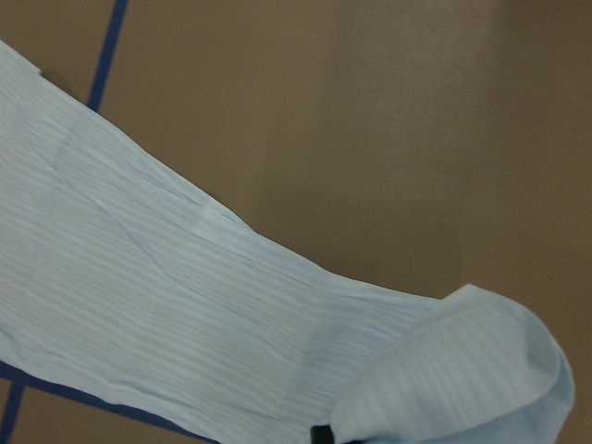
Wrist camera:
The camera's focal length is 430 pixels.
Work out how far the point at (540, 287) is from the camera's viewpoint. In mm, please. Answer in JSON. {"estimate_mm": 243}
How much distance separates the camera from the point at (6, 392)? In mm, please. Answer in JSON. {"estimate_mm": 270}
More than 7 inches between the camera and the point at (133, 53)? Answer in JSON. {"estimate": true}
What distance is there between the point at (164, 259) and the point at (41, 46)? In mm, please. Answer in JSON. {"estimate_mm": 177}
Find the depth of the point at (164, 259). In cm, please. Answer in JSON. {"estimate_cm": 26.9}
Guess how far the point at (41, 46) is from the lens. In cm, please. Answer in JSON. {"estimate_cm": 29.8}
